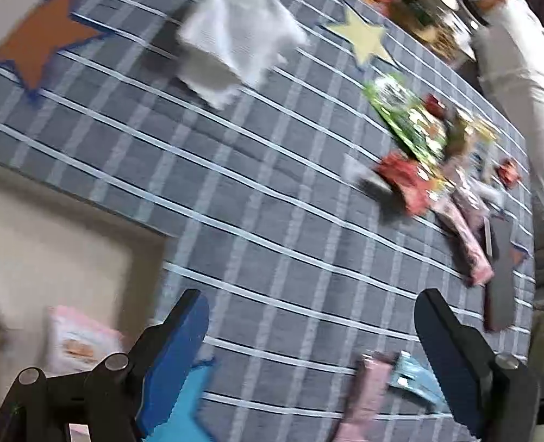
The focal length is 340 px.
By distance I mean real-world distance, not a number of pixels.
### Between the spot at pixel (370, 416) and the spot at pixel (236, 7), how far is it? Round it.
From the spot at pixel (236, 7) to the spot at pixel (370, 416) it is 15 in.

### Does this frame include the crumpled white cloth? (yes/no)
yes

